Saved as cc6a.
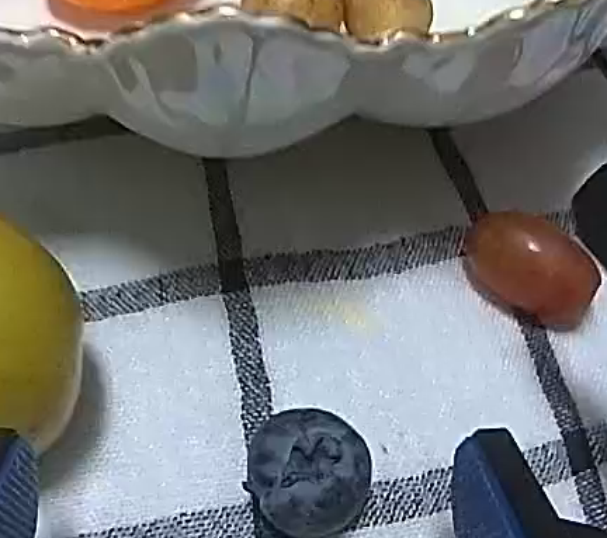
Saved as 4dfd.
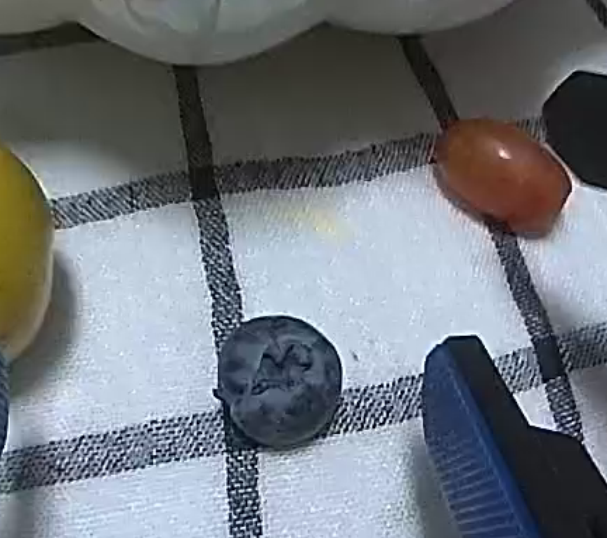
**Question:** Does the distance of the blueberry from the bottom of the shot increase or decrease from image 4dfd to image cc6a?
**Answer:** decrease

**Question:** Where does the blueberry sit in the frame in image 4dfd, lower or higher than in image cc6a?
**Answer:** higher

